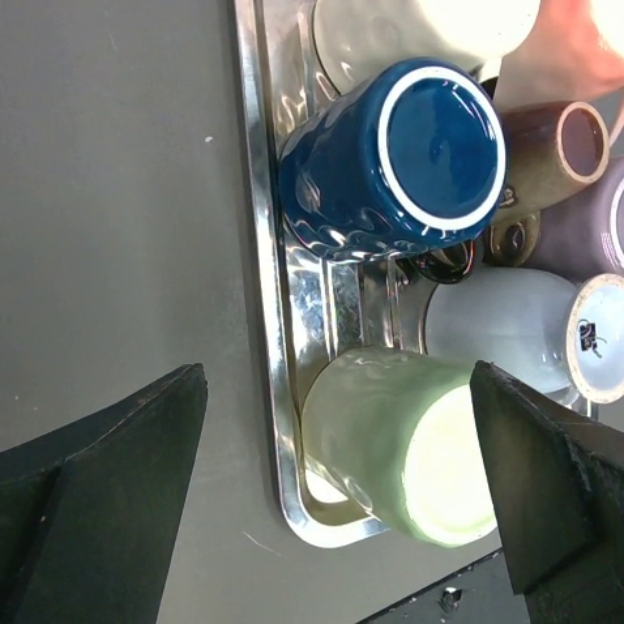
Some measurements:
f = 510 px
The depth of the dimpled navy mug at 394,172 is 209 millimeters.
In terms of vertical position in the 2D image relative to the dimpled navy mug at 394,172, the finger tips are further down.
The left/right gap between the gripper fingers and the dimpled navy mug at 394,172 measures 23 millimeters right.
